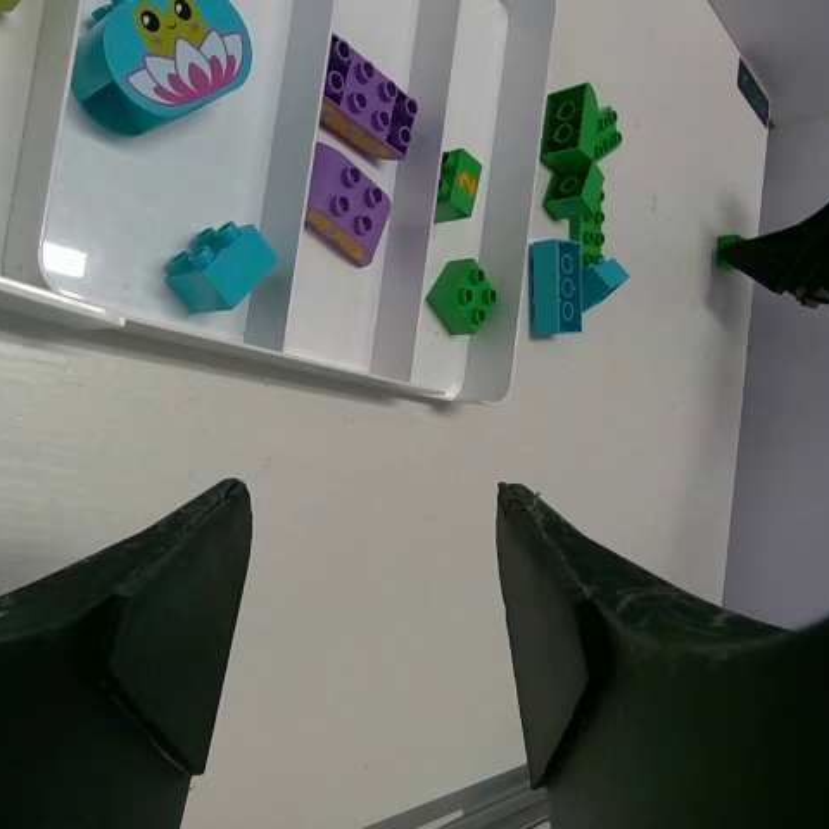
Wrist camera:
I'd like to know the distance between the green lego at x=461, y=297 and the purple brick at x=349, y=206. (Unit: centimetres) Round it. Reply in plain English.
Approximately 9 centimetres.

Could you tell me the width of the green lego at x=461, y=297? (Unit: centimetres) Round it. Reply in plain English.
4 centimetres, roughly.

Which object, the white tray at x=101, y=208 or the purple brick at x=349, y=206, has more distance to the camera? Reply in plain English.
I'd go with the purple brick.

